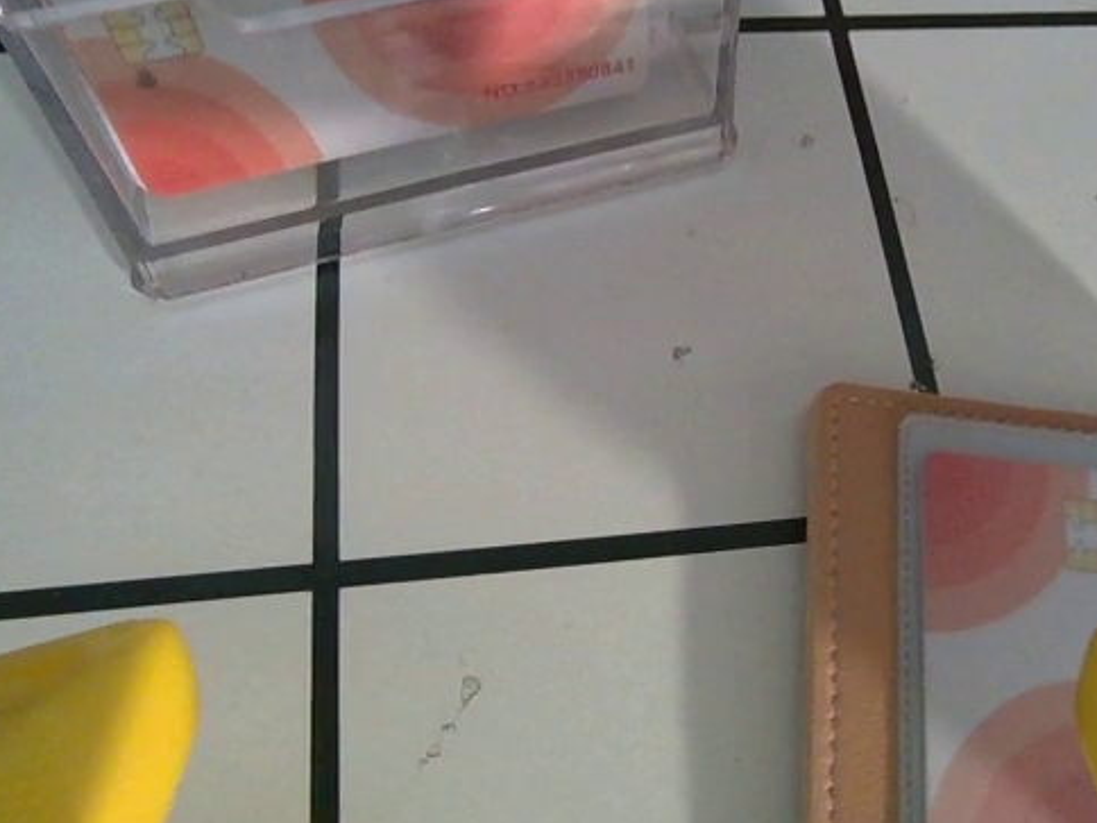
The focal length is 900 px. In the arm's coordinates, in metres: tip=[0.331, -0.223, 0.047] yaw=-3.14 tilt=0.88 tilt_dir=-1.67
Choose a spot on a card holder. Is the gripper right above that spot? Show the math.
Card holder: at (853, 656)
Going straight down, the gripper lands at: (598, 686)
Offset right in the picture ≈ 0.038 m
Offset up in the picture ≈ 0.005 m
Picture right, in the arm's axes = (cos(yaw), sin(yaw)) = (cos(-3.14), sin(-3.14)) = (-1.000, -0.002)
Picture up, in the arm's axes = (-sin(yaw), cos(yaw)) = (0.002, -1.000)
Move = offset right * picture right + offset up * picture up = 0.038 * (-1.000, -0.002) + 0.005 * (0.002, -1.000) = (-0.038, -0.005) m
New position = tip + move = (0.331, -0.223) + (-0.038, -0.005) = (0.293, -0.228) m
Distance to move = sqrt((-0.038)^2 + (-0.005)^2) = 0.038 m
Lined up (within 0.02 m)? 0.038 >= 0.02, so no
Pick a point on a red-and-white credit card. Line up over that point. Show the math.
Red-and-white credit card: at (1034, 588)
Going straight down, the gripper lands at: (598, 686)
Offset right in the picture ≈ 0.068 m
Offset up in the picture ≈ 0.015 m
Picture right, in the arm's axes = (cos(yaw), sin(yaw)) = (cos(-3.14), sin(-3.14)) = (-1.000, -0.002)
Picture up, in the arm's axes = (-sin(yaw), cos(yaw)) = (0.002, -1.000)
Move = offset right * picture right + offset up * picture up = 0.068 * (-1.000, -0.002) + 0.015 * (0.002, -1.000) = (-0.068, -0.015) m
New position = tip + move = (0.331, -0.223) + (-0.068, -0.015) = (0.263, -0.238) m
Distance to move = sqrt((-0.068)^2 + (-0.015)^2) = 0.070 m
Already lined up (within 0.02 m)? 0.070 >= 0.02, so no
